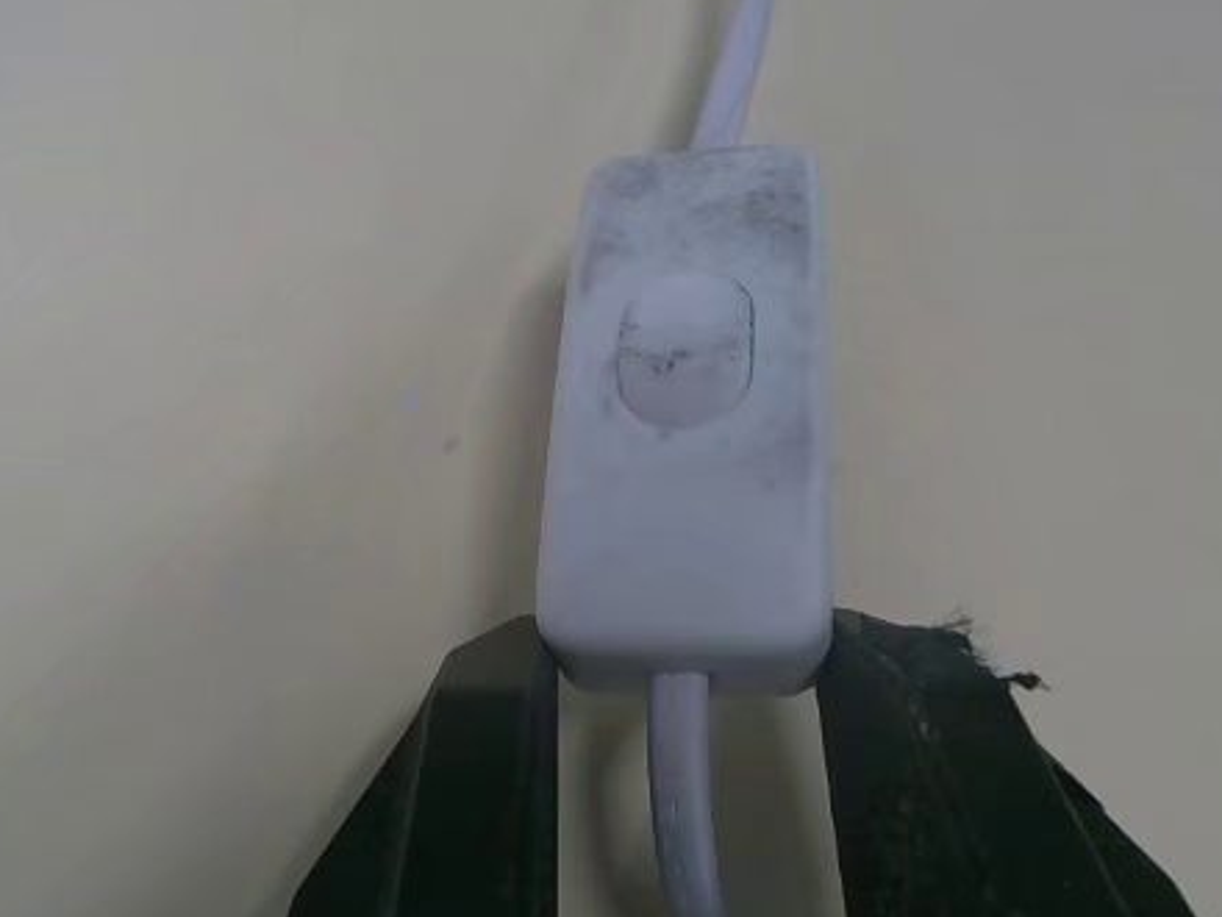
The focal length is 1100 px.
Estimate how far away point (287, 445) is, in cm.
12.2
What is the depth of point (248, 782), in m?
0.104
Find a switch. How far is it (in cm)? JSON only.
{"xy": [687, 418], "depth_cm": 9.2}
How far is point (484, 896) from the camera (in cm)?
6.5
